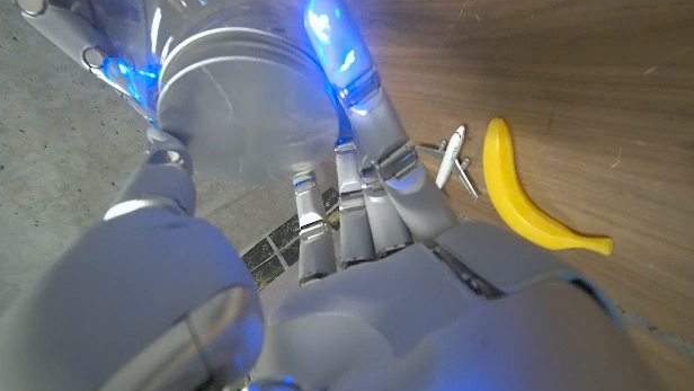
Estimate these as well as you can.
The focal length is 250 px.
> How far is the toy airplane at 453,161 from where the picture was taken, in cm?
Approx. 37.2 cm.
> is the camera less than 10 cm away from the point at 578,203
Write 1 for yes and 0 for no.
0
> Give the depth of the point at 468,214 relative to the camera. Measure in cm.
Approx. 42.6 cm.
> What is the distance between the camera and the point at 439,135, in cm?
Approx. 39.4 cm.
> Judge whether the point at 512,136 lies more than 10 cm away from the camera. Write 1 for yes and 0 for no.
1
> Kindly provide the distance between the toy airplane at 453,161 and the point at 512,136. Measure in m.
Approx. 0.085 m.
